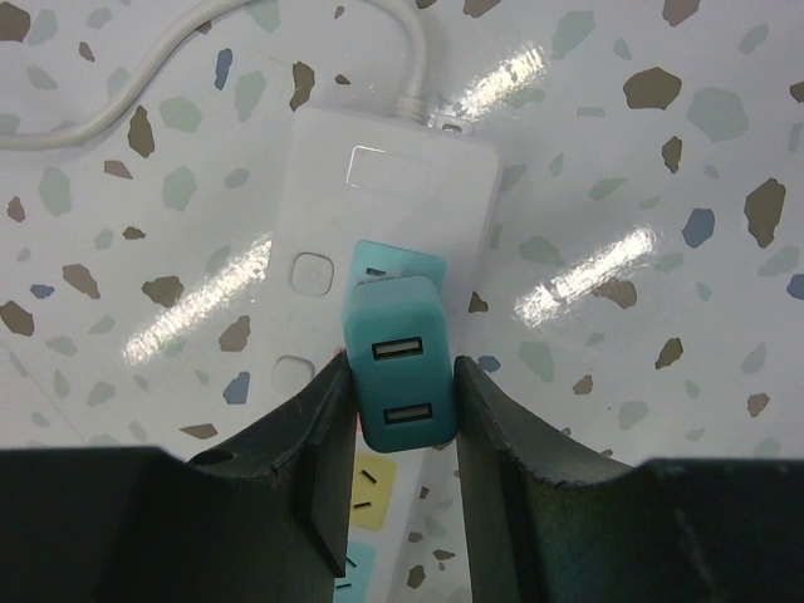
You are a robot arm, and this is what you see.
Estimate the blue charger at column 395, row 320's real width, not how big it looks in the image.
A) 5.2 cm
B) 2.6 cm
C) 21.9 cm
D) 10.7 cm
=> B
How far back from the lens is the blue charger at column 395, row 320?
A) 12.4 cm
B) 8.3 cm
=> A
